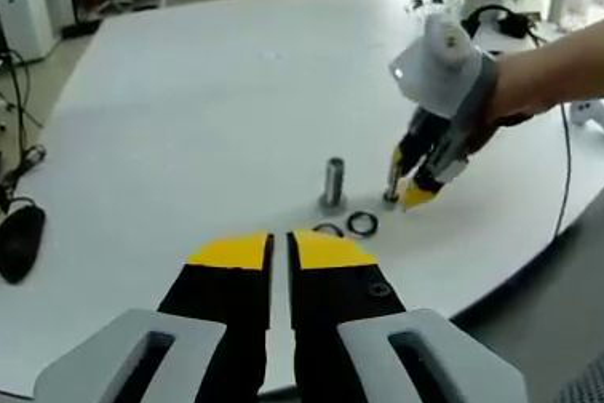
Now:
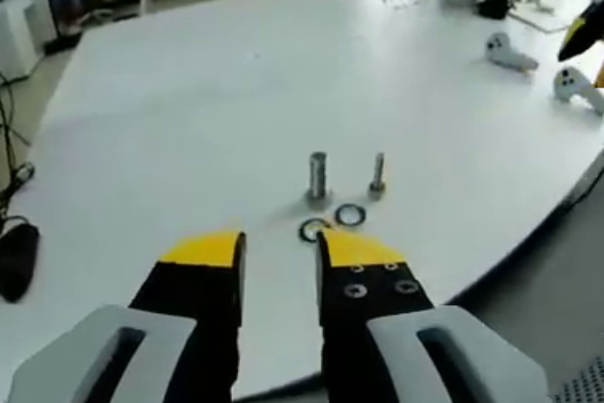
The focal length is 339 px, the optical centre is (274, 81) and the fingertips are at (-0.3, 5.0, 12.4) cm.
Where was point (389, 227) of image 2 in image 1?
[398, 239]
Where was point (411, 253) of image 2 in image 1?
[415, 266]
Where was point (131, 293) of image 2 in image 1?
[159, 295]
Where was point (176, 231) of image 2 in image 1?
[192, 229]
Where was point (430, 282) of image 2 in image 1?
[433, 296]
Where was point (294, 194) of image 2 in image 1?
[308, 198]
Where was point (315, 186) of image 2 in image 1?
[330, 191]
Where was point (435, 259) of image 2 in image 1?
[442, 275]
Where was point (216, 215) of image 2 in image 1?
[229, 214]
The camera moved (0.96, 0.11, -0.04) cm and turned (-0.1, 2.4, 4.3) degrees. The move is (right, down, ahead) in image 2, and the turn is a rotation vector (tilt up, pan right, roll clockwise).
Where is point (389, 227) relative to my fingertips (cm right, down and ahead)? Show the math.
Same point in image 1: (398, 239)
Lens distortion: too large to triangulate
Estimated depth ≈ 31.7 cm
Right of the camera ≈ 12.0 cm
Down from the camera ≈ 15.3 cm
From the fingertips = (right, down, depth) - fingertips = (12.0, 15.3, 31.7) - (-0.3, 5.0, 12.4) = (12.3, 10.3, 19.3) cm
Between the fingers? no
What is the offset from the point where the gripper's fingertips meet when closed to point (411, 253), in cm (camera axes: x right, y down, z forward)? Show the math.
Same point in image 1: (415, 266)
Lens distortion: too large to triangulate
Estimated depth ≈ 28.3 cm
Right of the camera ≈ 13.5 cm
Down from the camera ≈ 16.9 cm
From the fingertips = (right, down, depth) - fingertips = (13.5, 16.9, 28.3) - (-0.3, 5.0, 12.4) = (13.8, 11.9, 15.9) cm
Between the fingers? no
